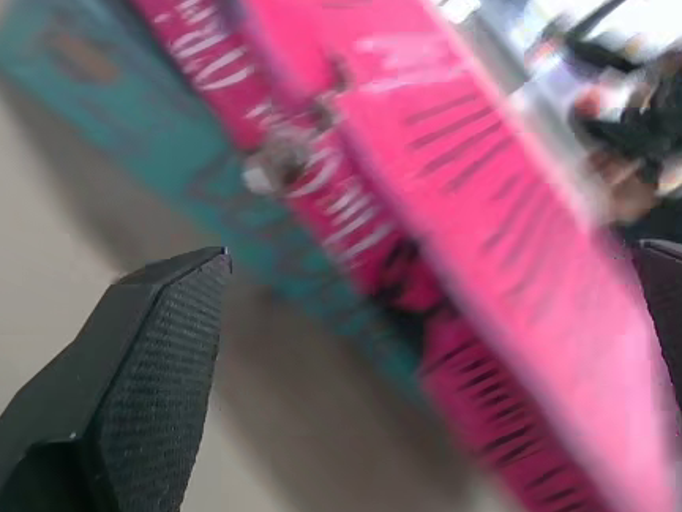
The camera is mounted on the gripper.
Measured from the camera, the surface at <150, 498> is 7 centimeters away.
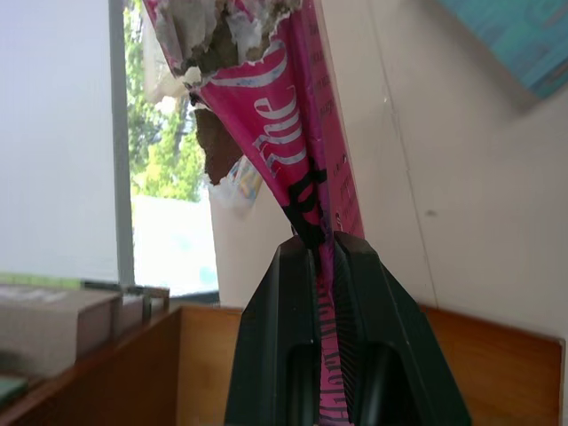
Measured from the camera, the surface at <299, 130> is 7 centimeters away.
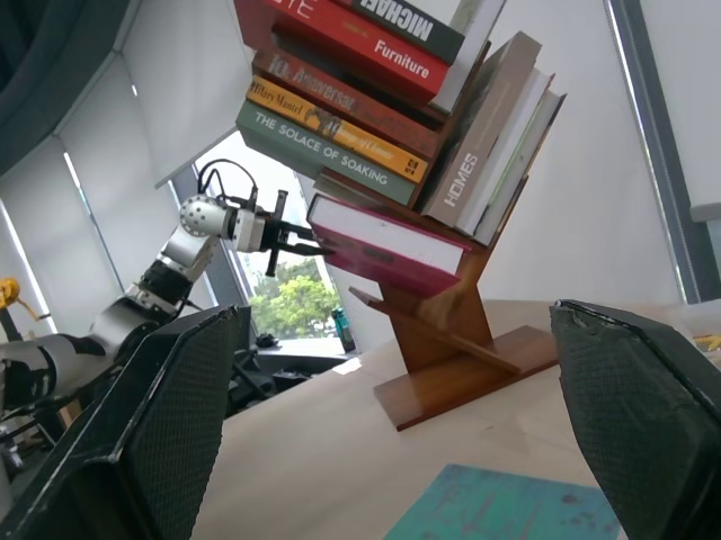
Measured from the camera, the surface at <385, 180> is 49 centimeters away.
